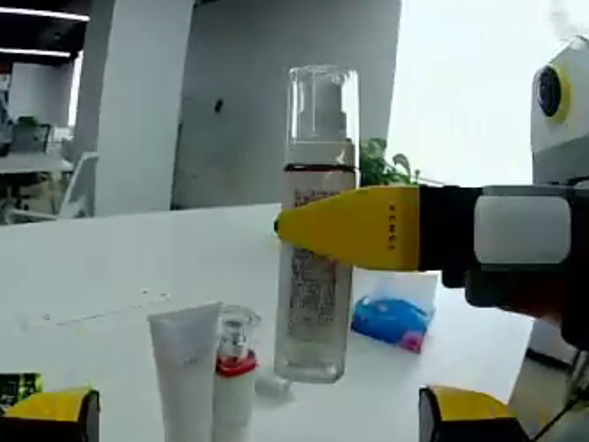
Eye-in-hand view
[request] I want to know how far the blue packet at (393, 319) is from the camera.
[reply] Approx. 598 mm.
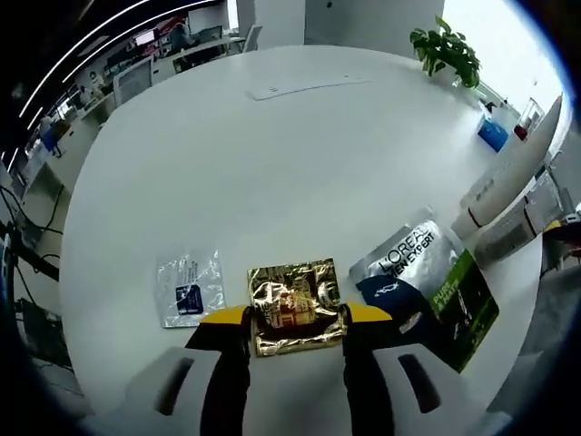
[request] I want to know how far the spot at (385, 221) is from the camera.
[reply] Approx. 158 mm.
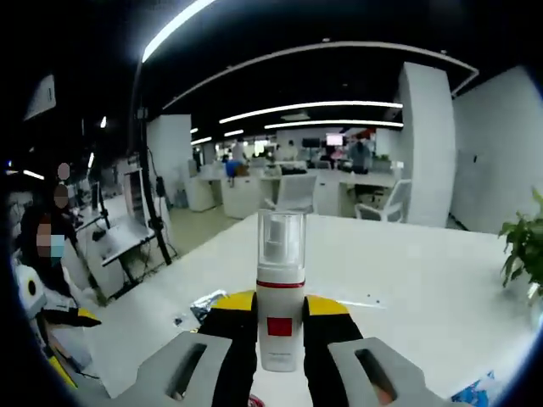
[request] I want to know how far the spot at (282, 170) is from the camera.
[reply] Approx. 2667 mm.
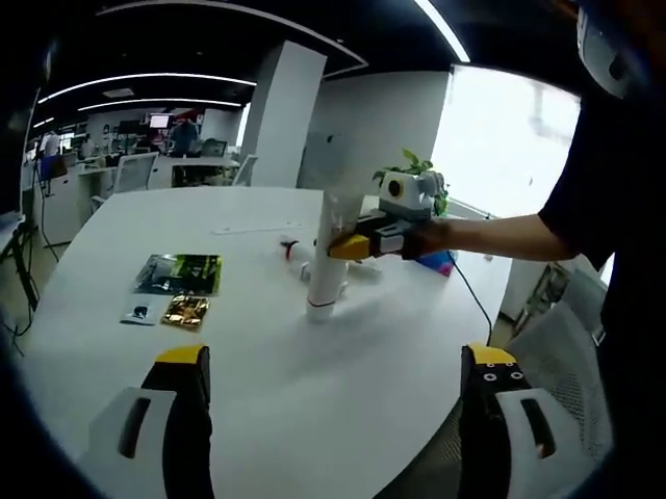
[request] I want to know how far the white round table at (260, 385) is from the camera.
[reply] Approx. 192 mm.
